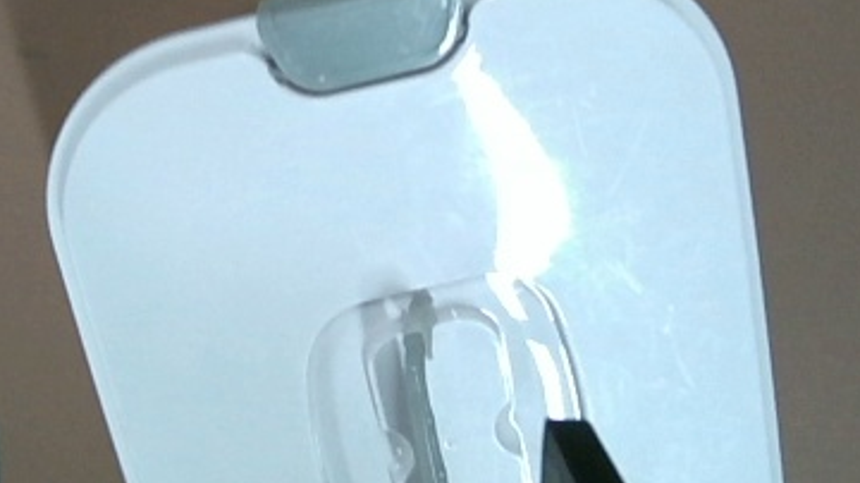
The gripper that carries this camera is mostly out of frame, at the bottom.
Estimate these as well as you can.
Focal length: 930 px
end effector to the grey latch at pixel (x=359, y=29) axial: 5.3 in
the lid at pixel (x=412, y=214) left-right relation to gripper: right
the lid depth along approach from the fingertips: 5.9 in
sideways offset of the grey latch at pixel (x=359, y=29) from fingertips: 0.8 in right
